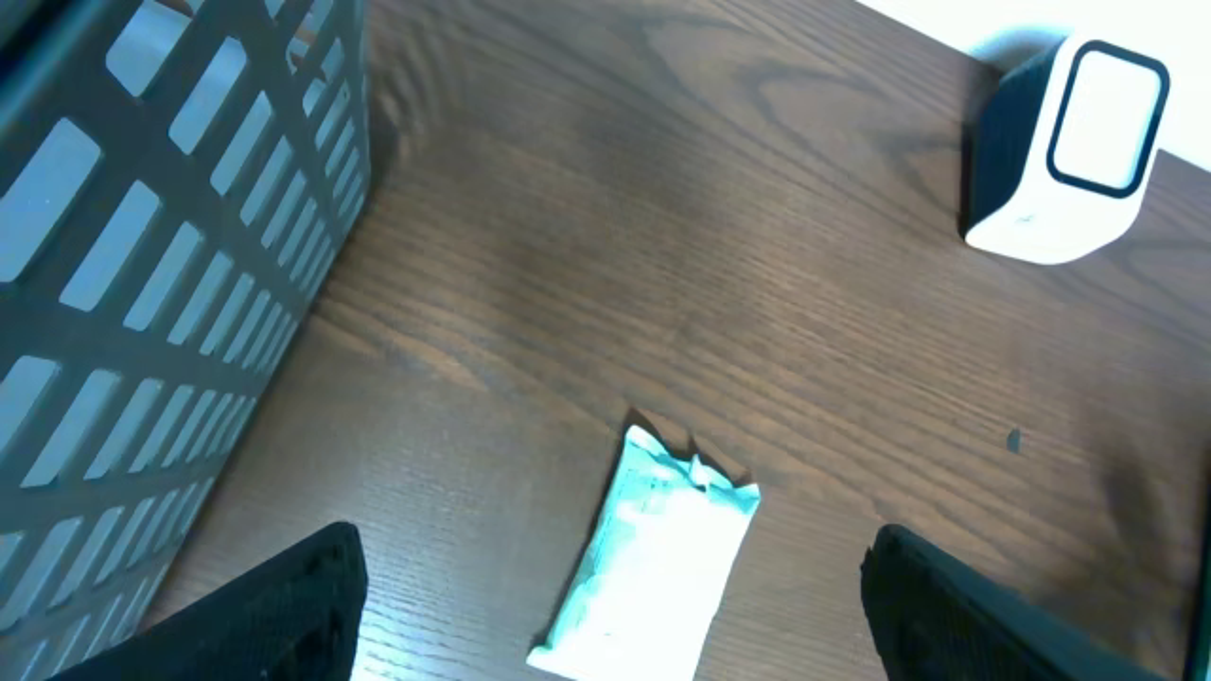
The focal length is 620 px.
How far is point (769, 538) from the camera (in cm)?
35.8
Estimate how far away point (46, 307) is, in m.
0.10
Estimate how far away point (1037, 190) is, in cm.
37.2
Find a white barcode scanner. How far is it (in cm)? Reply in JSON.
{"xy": [1070, 120], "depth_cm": 36.8}
